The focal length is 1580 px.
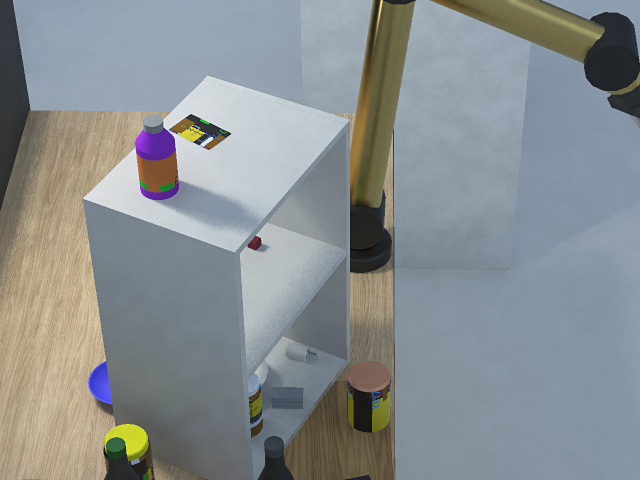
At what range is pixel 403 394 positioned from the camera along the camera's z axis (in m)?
3.838

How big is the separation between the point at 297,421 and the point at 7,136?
0.957 m

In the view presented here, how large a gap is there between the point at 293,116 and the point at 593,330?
1.692m

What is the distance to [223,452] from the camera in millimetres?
2601

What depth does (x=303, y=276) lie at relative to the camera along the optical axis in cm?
263.9

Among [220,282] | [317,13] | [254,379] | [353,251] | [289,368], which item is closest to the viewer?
[220,282]

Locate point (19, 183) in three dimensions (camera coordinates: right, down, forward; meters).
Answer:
(-0.622, -0.117, 3.282)

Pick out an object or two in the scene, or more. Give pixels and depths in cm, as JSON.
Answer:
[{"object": "card", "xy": [200, 131], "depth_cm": 250.3}, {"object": "charger", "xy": [299, 352], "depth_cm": 284.8}]

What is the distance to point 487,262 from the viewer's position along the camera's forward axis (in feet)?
13.642

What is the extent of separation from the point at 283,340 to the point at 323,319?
0.374 ft

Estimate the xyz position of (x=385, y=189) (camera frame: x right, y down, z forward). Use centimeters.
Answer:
(13.4, -10.4, 325.2)

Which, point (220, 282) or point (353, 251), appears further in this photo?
point (353, 251)

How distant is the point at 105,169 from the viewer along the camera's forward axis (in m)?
3.314

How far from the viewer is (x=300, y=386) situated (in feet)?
9.231

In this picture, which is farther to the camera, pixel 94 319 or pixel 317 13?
pixel 317 13

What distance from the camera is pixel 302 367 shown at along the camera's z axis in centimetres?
284.9

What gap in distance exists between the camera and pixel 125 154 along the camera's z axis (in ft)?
10.995

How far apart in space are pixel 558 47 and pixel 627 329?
145.9 cm
